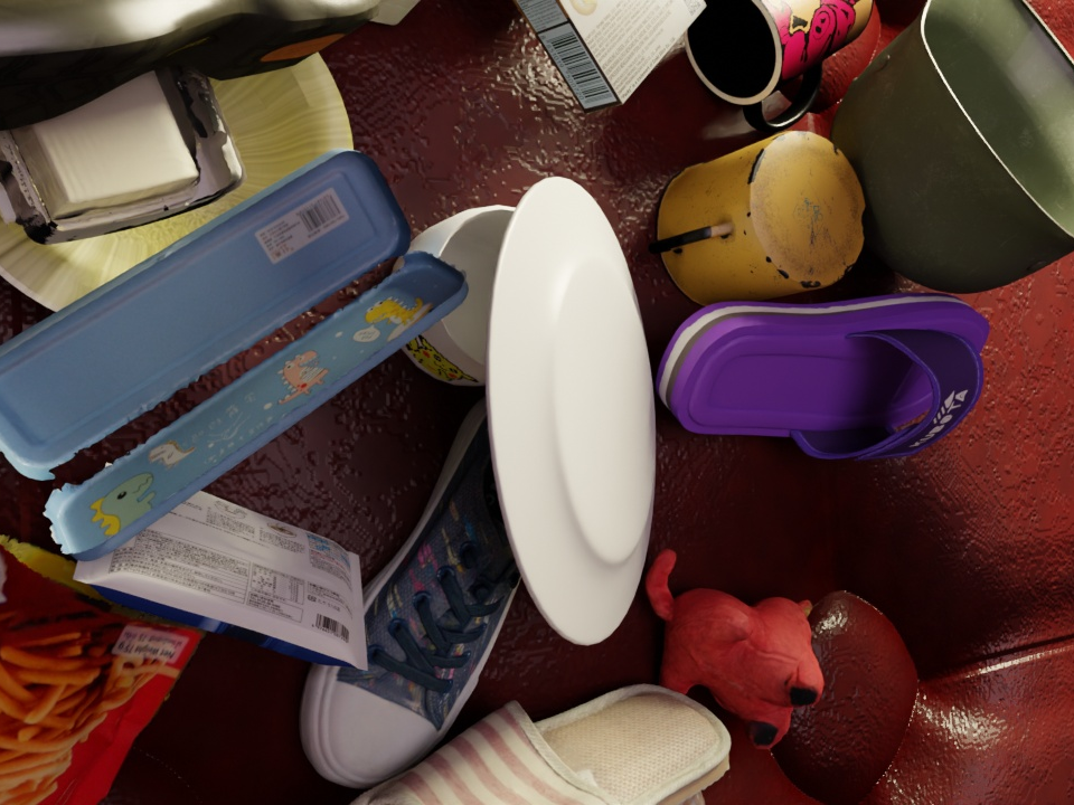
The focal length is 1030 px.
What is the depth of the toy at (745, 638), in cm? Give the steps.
Edge pixels: (650, 604), (821, 669)
Physical span across the view ~ 11.6 cm
Span in pixels = sqrt((821 - 650)**2 + (669 - 604)**2) = 183 px
Depth = focal length * physical span / span in pixels = 1030 * 11.6 / 183 = 65.3 cm
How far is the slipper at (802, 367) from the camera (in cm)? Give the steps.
Edge pixels: (655, 388), (984, 371)
Physical span across the view ~ 21.2 cm
Span in pixels = sqrt((984 - 655)**2 + (388 - 371)**2) = 329 px
Depth = focal length * physical span / span in pixels = 1030 * 21.2 / 329 = 66.4 cm
